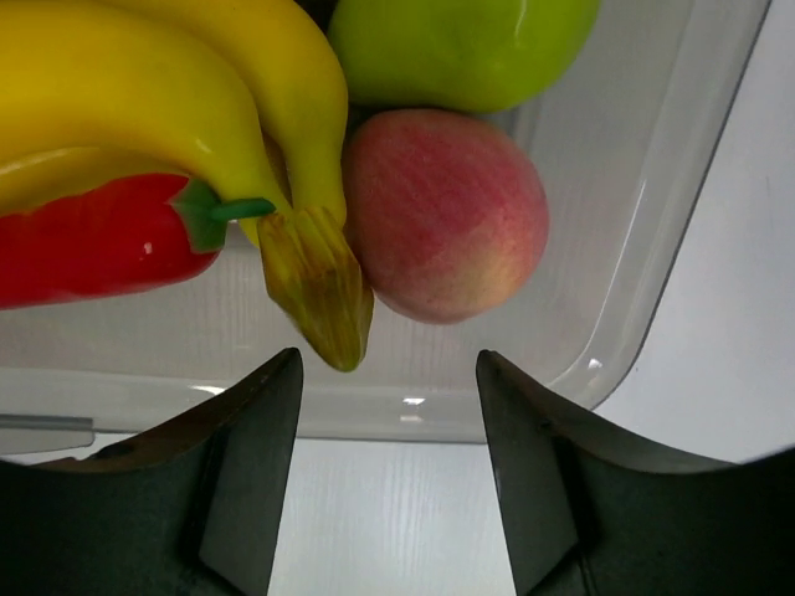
1. How wide should I open the fingers to get around the peach? I need it in centimeters. Return JSON.
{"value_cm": 6.6}
